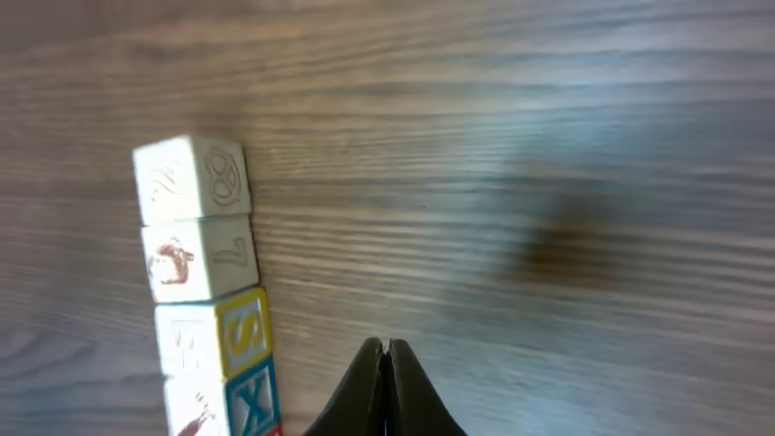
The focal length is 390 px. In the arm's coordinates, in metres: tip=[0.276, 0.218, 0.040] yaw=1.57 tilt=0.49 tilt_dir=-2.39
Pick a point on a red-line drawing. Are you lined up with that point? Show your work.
Red-line drawing: pixel (167, 260)
Spot straight below the gripper: (433, 302)
Error right in the image ~ -0.096 m
Error up in the image ~ 0.013 m
Image right, in the arm's axes = (cos(yaw), sin(yaw)) = (cos(1.57), sin(1.57)) = (0.001, 1.000)
Image up, in the arm's axes = (-sin(yaw), cos(yaw)) = (-1.000, 0.001)
Move = error right * image right + error up * image up = -0.096 * (0.001, 1.000) + 0.013 * (-1.000, 0.001) = (-0.013, -0.096) m
Target = tip + move = (0.276, 0.218) + (-0.013, -0.096) = (0.263, 0.122) m
Distance to move = sqrt((-0.013)**2 + (-0.096)**2) = 0.097 m
Lined up (within 0.02 m)? 0.097 >= 0.02, so no
